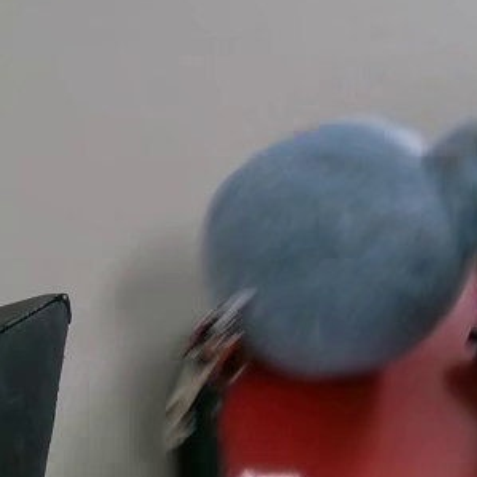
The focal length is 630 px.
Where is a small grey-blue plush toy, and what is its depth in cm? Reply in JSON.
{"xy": [353, 228], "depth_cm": 17.3}
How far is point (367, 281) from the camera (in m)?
0.174
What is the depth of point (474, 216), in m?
0.170
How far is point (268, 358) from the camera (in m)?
0.195
